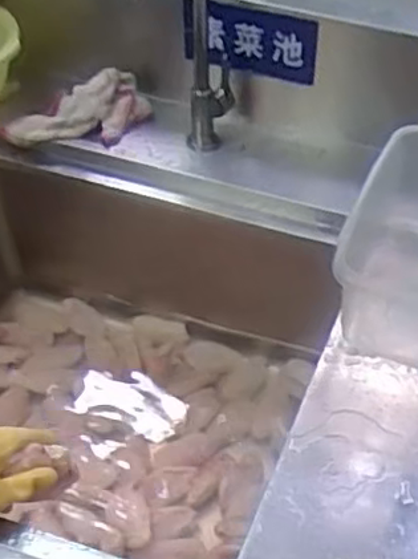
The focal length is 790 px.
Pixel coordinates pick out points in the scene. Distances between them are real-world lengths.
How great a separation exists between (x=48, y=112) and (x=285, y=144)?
30.3 cm

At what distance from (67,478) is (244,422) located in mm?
341

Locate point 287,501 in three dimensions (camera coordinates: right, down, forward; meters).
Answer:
(0.067, 0.191, 0.663)

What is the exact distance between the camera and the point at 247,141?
1.073 metres

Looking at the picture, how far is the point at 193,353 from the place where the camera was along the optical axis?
107.8 cm

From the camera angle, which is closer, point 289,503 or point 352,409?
point 289,503

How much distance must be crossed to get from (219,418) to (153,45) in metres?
0.485

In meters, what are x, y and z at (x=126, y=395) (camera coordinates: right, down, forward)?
(-0.107, 0.151, 1.033)

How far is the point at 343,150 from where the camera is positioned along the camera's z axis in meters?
1.029

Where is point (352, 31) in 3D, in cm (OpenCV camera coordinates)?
(16.4, -27.6, 94.6)

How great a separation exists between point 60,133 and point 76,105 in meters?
0.040

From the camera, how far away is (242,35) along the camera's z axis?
3.258ft

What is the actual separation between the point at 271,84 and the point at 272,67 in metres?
0.021

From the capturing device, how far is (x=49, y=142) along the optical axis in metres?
1.035

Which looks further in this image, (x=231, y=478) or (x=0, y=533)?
(x=231, y=478)

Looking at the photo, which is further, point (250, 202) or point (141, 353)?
point (141, 353)

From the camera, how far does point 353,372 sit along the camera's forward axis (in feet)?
2.564

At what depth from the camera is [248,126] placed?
1071mm

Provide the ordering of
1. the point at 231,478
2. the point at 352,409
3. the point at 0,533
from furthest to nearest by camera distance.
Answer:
the point at 231,478 > the point at 352,409 > the point at 0,533

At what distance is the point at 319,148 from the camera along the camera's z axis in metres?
1.041

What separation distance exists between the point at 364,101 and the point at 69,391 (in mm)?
517

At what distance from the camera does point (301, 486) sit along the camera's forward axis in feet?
2.202

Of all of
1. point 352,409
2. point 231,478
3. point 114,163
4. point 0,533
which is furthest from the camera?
point 114,163
